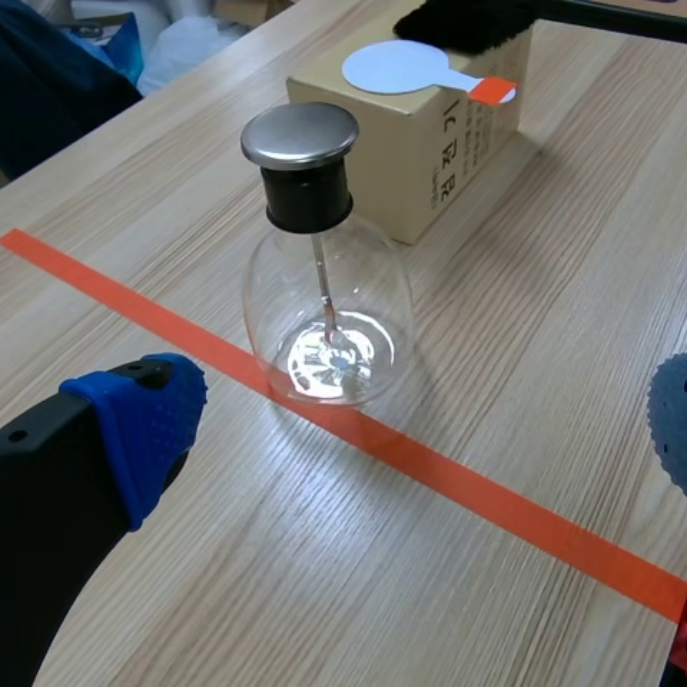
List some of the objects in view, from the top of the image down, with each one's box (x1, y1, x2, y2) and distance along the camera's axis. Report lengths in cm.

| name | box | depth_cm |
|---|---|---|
| cardboard box | [286, 0, 531, 243] | 35.1 |
| white plastic bag | [137, 17, 246, 96] | 183.9 |
| clear glass bottle | [240, 103, 414, 405] | 28.5 |

